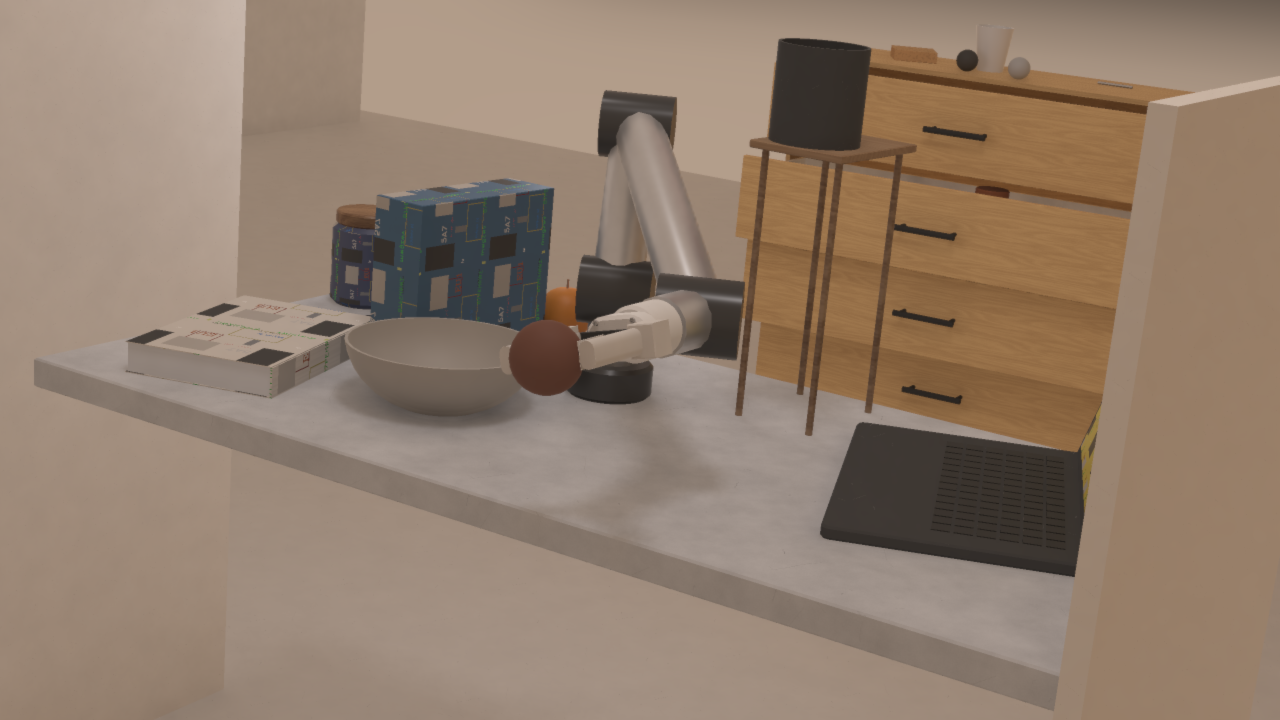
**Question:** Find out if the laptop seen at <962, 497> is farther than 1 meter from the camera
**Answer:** Yes.

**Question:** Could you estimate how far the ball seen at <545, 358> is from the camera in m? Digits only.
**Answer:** 1.41

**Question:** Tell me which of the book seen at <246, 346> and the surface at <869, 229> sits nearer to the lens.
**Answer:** book seen at <246, 346>

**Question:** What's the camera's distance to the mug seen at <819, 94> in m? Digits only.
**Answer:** 1.80

